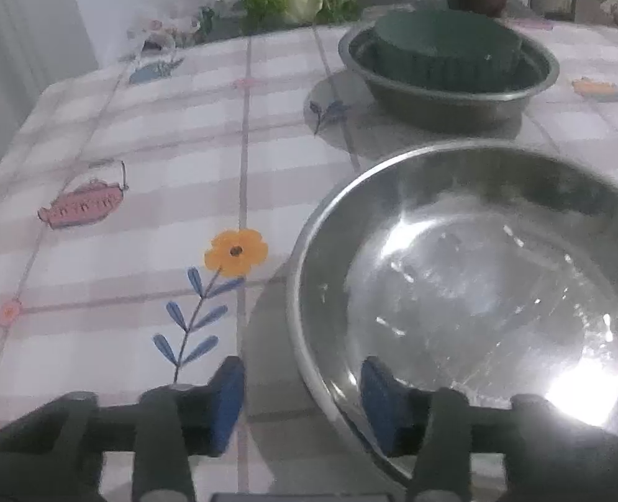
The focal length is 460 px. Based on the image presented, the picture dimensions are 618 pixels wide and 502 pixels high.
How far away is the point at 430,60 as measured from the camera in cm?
28.2

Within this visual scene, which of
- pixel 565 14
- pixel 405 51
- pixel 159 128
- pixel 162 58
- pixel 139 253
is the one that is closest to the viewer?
pixel 139 253

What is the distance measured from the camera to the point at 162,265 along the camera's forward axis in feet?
0.833

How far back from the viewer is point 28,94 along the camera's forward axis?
1.393 meters

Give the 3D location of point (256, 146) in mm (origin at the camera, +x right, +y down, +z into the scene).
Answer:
(-37, -75, 326)

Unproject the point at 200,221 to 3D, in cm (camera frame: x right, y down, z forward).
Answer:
(-6.6, -1.8, 27.6)

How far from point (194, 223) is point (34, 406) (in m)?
0.143

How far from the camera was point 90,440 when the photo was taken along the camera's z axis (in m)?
0.075

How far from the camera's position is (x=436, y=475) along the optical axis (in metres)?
0.066

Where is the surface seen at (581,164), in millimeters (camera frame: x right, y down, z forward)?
(140, -45, 207)

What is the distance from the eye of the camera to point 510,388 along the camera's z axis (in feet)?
0.562

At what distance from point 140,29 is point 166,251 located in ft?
6.038

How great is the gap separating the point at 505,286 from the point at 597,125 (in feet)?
0.711

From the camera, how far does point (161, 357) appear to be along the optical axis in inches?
8.35

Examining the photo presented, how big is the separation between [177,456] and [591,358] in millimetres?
180

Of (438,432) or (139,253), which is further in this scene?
(139,253)

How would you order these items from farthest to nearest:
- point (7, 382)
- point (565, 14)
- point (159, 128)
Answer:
point (565, 14), point (159, 128), point (7, 382)

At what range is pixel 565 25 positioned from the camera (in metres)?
0.476

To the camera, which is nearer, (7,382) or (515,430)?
(515,430)

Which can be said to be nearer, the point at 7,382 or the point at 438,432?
the point at 438,432

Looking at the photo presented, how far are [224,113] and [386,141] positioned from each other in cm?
13.9

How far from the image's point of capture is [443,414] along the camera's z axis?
0.290 feet

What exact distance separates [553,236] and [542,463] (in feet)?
0.585
